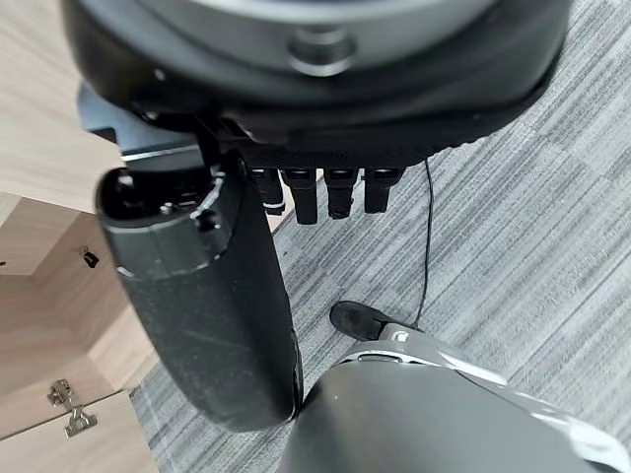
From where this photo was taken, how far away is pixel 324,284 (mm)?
587mm.
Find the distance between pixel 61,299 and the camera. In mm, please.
598mm.
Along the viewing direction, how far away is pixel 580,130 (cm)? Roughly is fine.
52cm.
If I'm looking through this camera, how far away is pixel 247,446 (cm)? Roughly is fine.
59cm.
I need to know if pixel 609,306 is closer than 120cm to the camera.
Yes.
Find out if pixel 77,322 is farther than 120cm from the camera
No.
